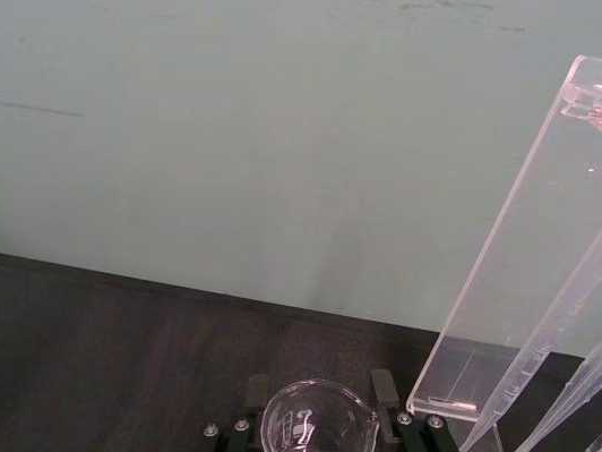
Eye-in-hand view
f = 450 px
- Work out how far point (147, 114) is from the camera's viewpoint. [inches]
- 20.7 inches
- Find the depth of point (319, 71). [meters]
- 0.475 meters
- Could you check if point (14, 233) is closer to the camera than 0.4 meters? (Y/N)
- N
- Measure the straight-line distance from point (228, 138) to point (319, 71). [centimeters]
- 13.6 centimeters
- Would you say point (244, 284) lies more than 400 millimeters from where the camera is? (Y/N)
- Y
